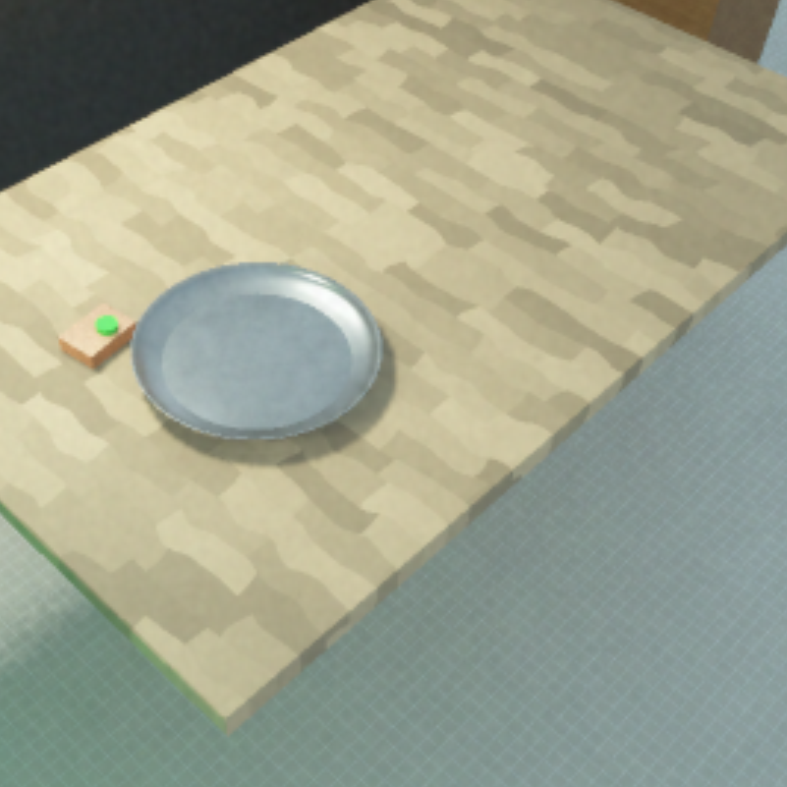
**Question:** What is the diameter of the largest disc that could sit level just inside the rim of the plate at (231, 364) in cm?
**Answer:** Roughly 25.7 cm.

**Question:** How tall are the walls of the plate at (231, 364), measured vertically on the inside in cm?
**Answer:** Roughly 2.0 cm.

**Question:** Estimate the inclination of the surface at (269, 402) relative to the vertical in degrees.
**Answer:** Roughly 90 deg.

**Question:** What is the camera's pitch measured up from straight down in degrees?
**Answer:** Roughly 43 deg.

